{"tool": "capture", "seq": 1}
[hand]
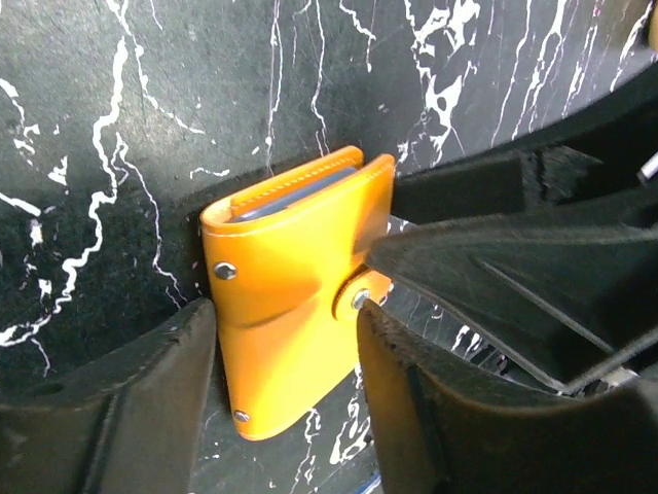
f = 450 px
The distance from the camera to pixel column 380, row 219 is 6.9 in.
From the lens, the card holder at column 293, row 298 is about 5.9 in away.
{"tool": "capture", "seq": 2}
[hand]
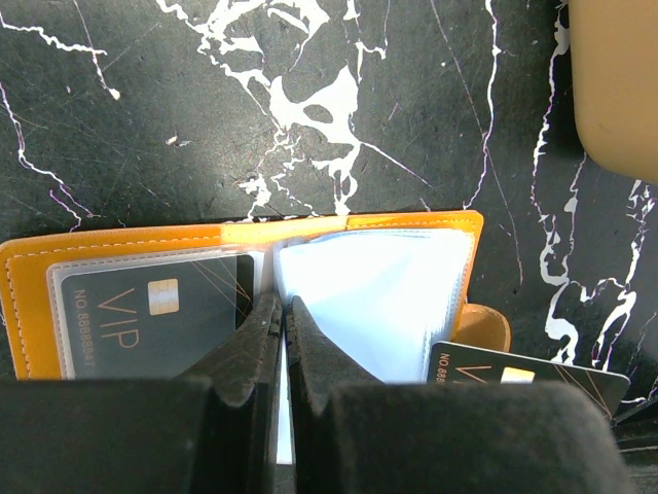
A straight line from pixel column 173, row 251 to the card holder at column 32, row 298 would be 1.5 in long.
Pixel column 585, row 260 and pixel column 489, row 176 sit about 3.3 in from each other.
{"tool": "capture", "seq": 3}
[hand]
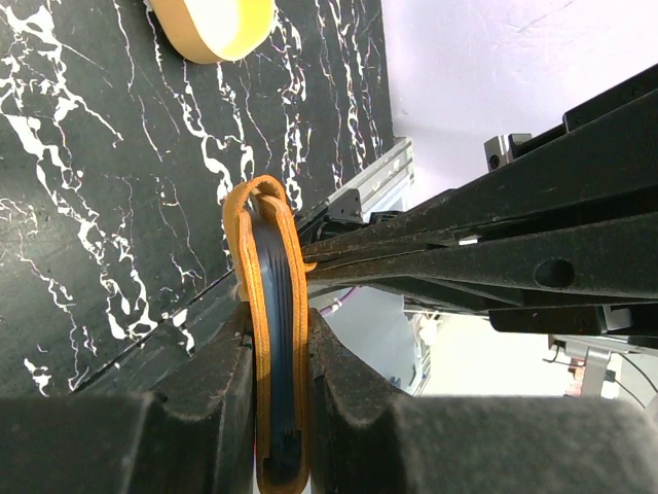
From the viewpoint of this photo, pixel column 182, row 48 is 13.5 in away.
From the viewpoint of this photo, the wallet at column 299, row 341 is 4.1 in away.
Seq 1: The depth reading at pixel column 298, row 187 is 5.8 in.
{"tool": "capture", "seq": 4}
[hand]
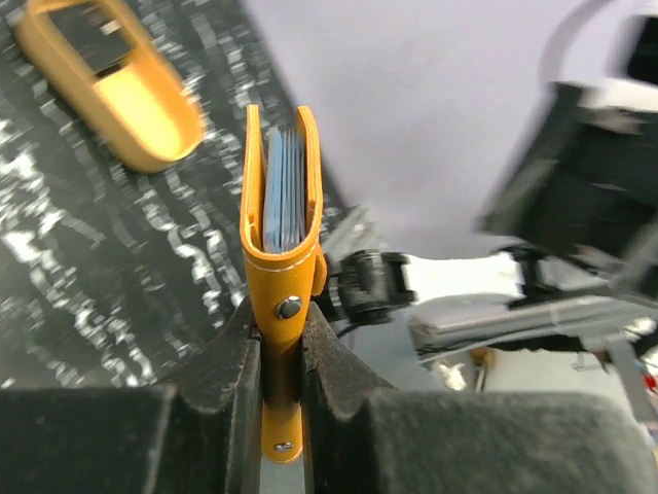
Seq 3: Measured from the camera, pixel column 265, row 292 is 4.2 in away.
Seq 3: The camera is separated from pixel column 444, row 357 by 123.1 in.
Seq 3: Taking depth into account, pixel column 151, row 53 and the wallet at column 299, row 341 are 12.6 in apart.
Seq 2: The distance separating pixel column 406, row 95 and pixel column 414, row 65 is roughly 0.3 in.
